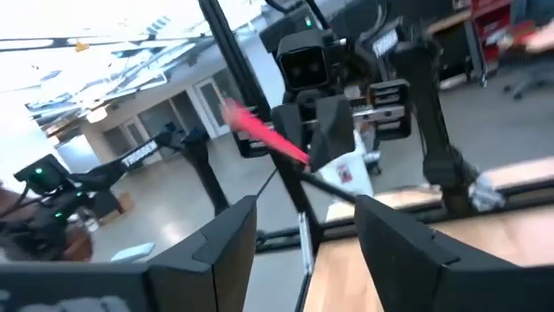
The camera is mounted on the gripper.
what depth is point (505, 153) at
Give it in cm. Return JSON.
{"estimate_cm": 218.5}
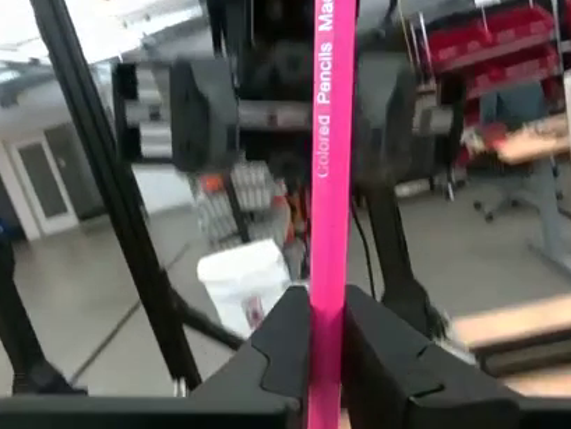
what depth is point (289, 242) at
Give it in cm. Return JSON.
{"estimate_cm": 341.7}
